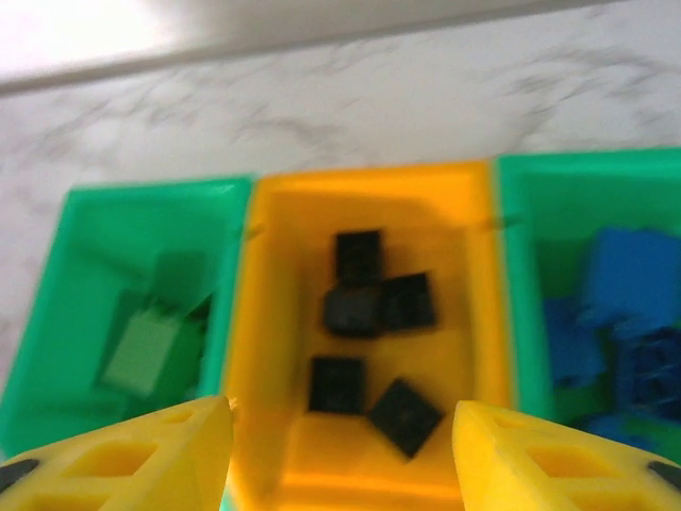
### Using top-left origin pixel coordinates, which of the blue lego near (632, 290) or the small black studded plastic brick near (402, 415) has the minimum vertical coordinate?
the blue lego

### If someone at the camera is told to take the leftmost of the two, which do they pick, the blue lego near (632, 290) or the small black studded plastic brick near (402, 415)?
the small black studded plastic brick

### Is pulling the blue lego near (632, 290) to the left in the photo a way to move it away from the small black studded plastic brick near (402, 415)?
no

